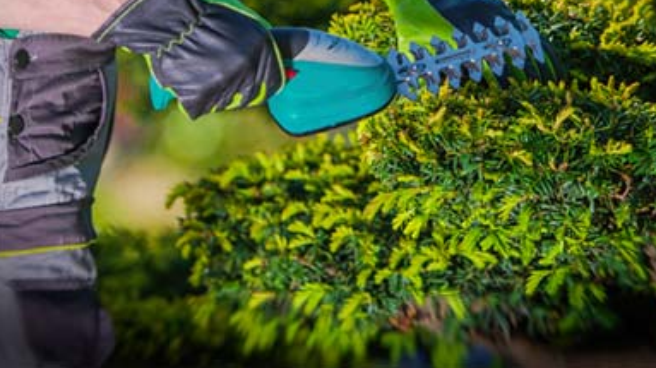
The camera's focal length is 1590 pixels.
For the blue trimmer housing at (321,83) versus the hedge trimmer at (377,76), the larger object is the hedge trimmer.
The distance from the hedge trimmer at (377,76) to the green and black glove at (197,43) is 18 centimeters.
Edge to edge, the blue trimmer housing at (321,83) spans 9 centimeters.
